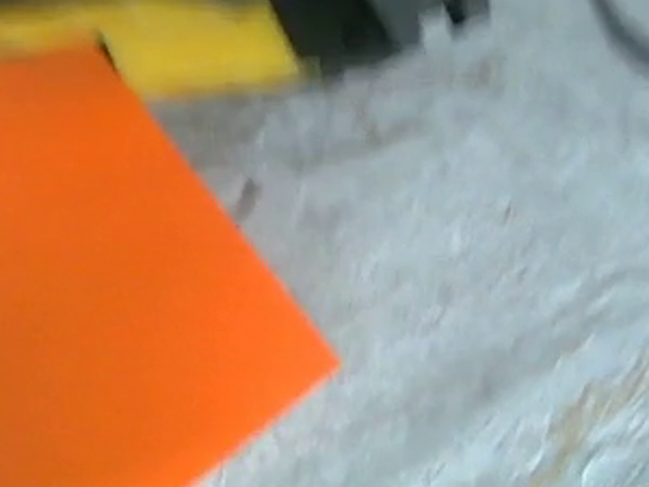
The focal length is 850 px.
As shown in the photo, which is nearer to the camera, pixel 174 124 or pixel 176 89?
pixel 176 89

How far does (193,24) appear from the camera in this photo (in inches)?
7.26

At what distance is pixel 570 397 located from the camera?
26.4 centimetres

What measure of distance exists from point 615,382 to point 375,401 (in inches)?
3.40

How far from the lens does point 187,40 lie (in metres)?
0.186

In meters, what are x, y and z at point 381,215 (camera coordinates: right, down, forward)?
(0.017, -0.008, 0.257)

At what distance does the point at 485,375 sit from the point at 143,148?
12.4 cm

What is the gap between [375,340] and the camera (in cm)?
24.4

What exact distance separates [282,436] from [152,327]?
0.054 metres

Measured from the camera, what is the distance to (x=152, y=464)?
189 mm

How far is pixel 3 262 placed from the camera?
0.619 ft

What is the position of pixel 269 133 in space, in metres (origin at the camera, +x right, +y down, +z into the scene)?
(-0.016, -0.032, 0.250)

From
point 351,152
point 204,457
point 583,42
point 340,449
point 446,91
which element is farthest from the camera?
point 583,42

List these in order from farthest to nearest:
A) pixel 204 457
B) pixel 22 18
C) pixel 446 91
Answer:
pixel 446 91 > pixel 204 457 > pixel 22 18

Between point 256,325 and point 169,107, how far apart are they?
79 millimetres

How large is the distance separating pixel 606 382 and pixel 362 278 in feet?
0.292

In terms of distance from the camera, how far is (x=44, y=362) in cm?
18.7

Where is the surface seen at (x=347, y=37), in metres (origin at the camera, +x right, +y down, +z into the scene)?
(0.005, -0.044, 0.181)

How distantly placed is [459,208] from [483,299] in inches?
1.17

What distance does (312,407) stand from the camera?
9.06 inches

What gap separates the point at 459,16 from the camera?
0.614ft

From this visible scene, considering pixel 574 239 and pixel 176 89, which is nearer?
pixel 176 89
